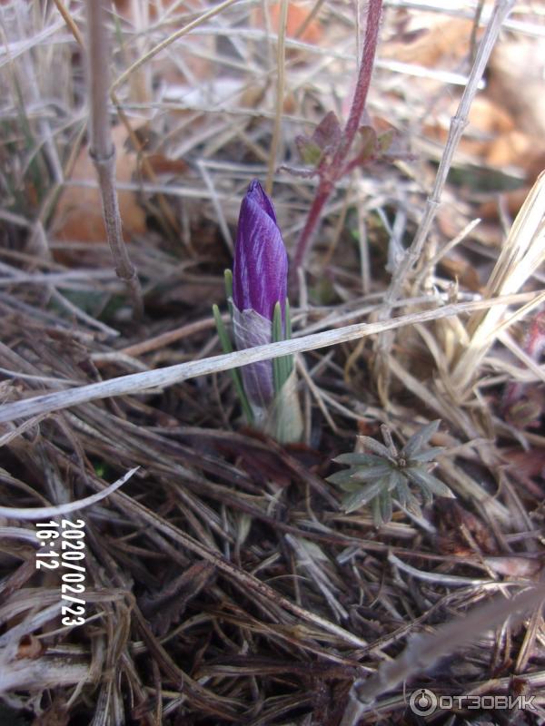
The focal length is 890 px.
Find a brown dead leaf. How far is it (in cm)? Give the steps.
Location: (88, 200)
Edge pixels: (73, 240), (126, 131)
Size in pixels = √((126 - 73)² + (240 - 131)²) = 121 px
Actual size ≈ 3.5 cm
Distance from the camera = focal length · actual size / size in pixels = 890 · 3.5 / 121 = 25.7 cm
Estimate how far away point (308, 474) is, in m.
0.207
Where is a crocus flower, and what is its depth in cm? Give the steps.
Location: (258, 289)
Edge pixels: (258, 181), (258, 423)
Size in pixels = 423 - 181 = 242 px
Actual size ≈ 5.0 cm
Distance from the camera = focal length · actual size / size in pixels = 890 · 5.0 / 242 = 18.4 cm
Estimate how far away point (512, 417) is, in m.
0.218
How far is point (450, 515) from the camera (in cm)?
20.4
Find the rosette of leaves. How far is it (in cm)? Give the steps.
Location: (391, 475)
Edge pixels: (342, 489), (442, 449)
Size in pixels = √((442 - 342)² + (489 - 449)²) = 108 px
Actual size ≈ 2.3 cm
Distance from the camera = focal length · actual size / size in pixels = 890 · 2.3 / 108 = 19.0 cm
